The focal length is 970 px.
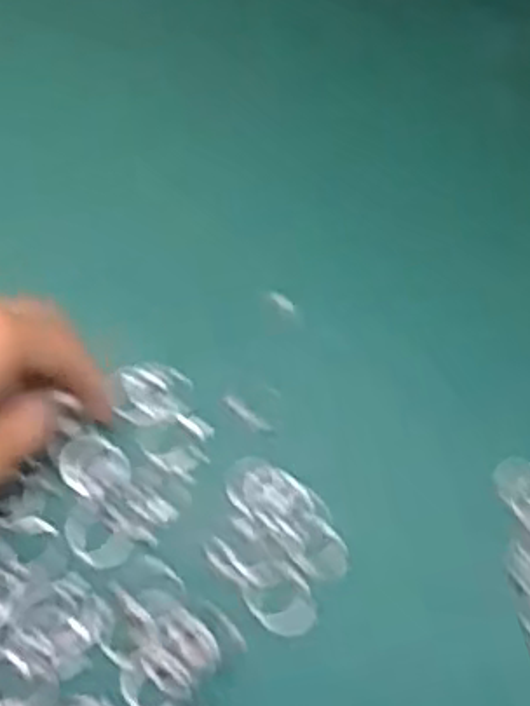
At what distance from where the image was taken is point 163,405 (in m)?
0.430

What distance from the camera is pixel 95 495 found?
16.01 inches

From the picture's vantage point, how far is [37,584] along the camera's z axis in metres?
0.384

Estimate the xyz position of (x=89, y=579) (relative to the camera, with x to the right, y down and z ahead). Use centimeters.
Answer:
(-6.5, 8.2, 38.7)

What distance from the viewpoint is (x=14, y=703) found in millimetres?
362

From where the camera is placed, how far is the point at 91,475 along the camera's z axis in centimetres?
41.1

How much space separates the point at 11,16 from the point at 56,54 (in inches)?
1.81

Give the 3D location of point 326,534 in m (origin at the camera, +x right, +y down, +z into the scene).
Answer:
(0.025, 0.069, 0.402)

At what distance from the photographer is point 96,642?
0.376 meters

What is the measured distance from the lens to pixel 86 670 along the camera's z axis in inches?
14.62

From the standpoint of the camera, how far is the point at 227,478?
41.5 centimetres

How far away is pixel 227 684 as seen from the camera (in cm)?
37.3

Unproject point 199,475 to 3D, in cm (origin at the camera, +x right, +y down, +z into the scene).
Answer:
(-2.7, 4.8, 41.6)
